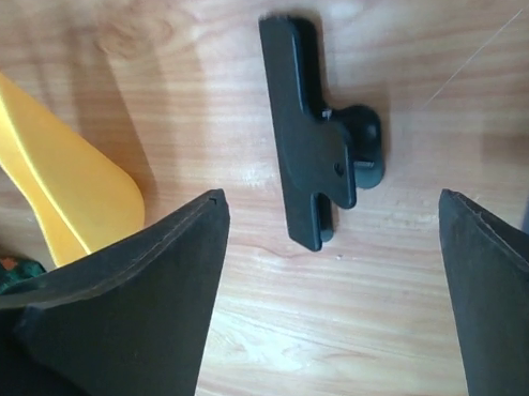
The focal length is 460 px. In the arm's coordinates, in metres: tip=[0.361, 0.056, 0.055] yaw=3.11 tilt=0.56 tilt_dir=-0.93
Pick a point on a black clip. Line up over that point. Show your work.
Black clip: pixel (326, 138)
Where the gripper would land: (340, 169)
Gap right in the image ≈ -0.006 m
Gap up in the image ≈ 0.010 m
Image right, in the arm's axes = (cos(yaw), sin(yaw)) = (cos(3.11), sin(3.11)) = (-1.000, 0.032)
Image up, in the arm's axes = (-sin(yaw), cos(yaw)) = (-0.032, -1.000)
Move = gap right · image right + gap up · image up = -0.006 · (-1.000, 0.032) + 0.010 · (-0.032, -1.000) = (0.006, -0.010) m
Goal = tip + move = (0.361, 0.056) + (0.006, -0.010) = (0.367, 0.046) m
Length of the move = √(0.006² + (-0.010)²) = 0.012 m
Lined up before the move (within 0.02 m)? 0.012 < 0.02, so yes
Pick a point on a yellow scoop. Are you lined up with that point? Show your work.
Yellow scoop: pixel (82, 196)
Where the gripper would land: (340, 169)
Gap right in the image ≈ -0.104 m
Gap up in the image ≈ -0.019 m
Image right, in the arm's axes = (cos(yaw), sin(yaw)) = (cos(3.11), sin(3.11)) = (-1.000, 0.032)
Image up, in the arm's axes = (-sin(yaw), cos(yaw)) = (-0.032, -1.000)
Move = gap right · image right + gap up · image up = -0.104 · (-1.000, 0.032) + (-0.019) · (-0.032, -1.000) = (0.105, 0.016) m
Goal = tip + move = (0.361, 0.056) + (0.105, 0.016) = (0.466, 0.072) m
Length of the move = √(0.105² + 0.016²) = 0.106 m
Lined up (within 0.02 m)? 0.106 ≥ 0.02, so no
